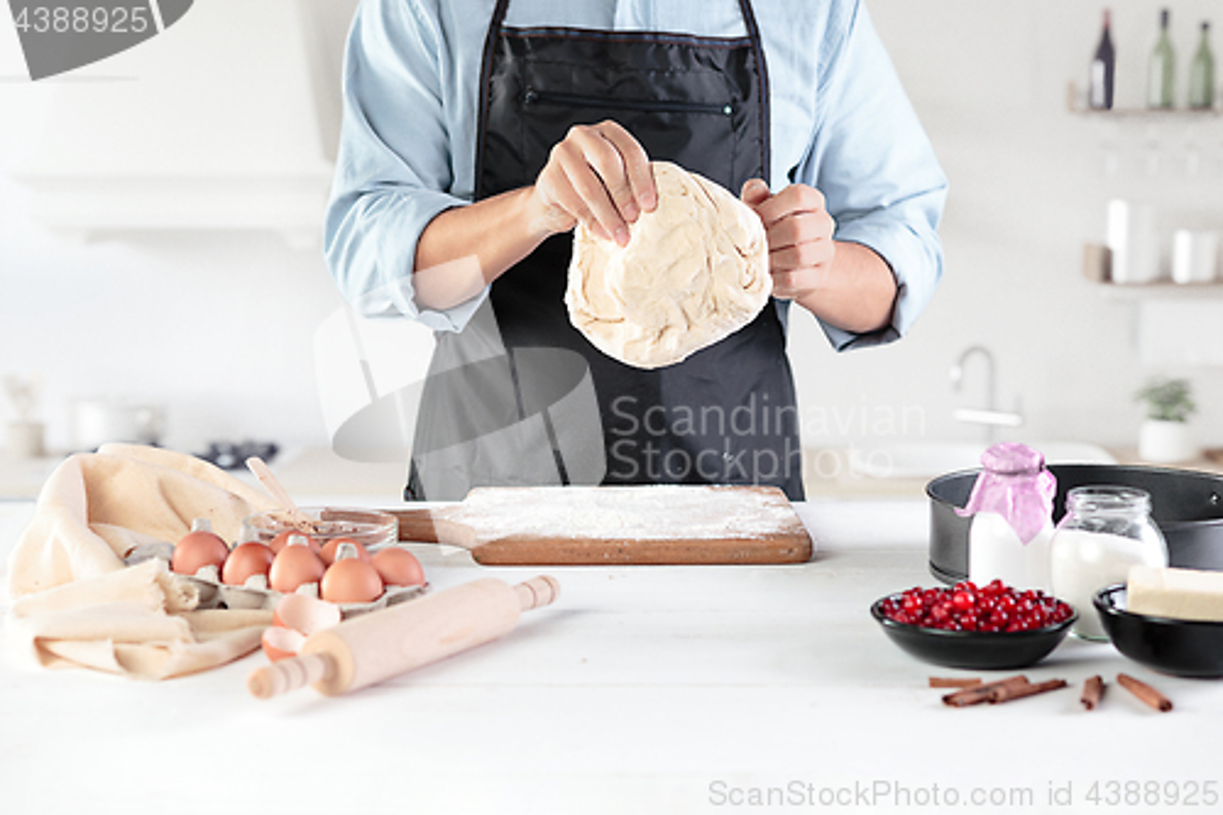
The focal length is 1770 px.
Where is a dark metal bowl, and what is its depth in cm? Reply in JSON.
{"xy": [974, 644], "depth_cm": 159.1}
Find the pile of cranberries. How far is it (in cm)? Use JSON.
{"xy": [977, 608], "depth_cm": 162.2}
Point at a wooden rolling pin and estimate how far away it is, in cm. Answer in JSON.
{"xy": [404, 637], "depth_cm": 161.1}
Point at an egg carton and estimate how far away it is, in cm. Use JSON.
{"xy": [262, 591], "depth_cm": 175.0}
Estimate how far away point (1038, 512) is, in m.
1.768
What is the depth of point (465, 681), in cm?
161.5
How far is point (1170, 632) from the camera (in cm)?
157.0
